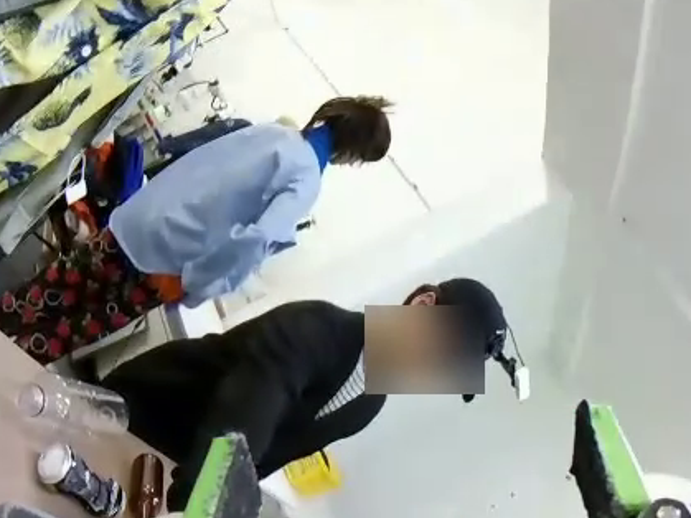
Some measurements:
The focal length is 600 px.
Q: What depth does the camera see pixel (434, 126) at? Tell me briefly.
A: Approximately 4.30 meters.
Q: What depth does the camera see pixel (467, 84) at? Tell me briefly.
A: Approximately 4.24 meters.
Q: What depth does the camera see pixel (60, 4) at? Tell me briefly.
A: Approximately 0.56 meters.
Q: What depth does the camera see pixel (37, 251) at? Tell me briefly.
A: Approximately 2.60 meters.
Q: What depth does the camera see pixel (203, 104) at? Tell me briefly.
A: Approximately 4.84 meters.
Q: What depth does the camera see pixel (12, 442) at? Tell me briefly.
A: Approximately 0.61 meters.
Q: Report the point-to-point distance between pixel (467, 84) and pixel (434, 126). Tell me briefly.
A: Somewhere around 0.40 meters.
